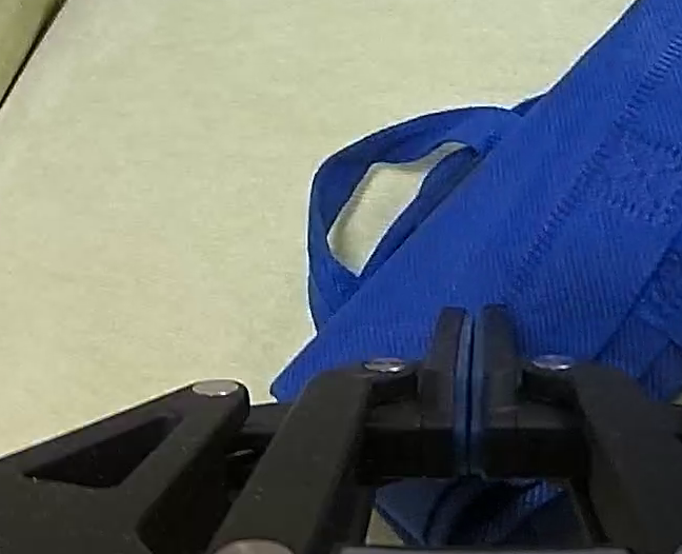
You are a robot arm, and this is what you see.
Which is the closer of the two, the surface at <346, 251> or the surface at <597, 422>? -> the surface at <597, 422>
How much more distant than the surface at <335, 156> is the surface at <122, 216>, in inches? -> about 3.2 inches
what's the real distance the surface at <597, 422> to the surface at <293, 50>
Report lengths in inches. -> about 10.4 inches
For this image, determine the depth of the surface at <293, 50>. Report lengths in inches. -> about 12.6 inches
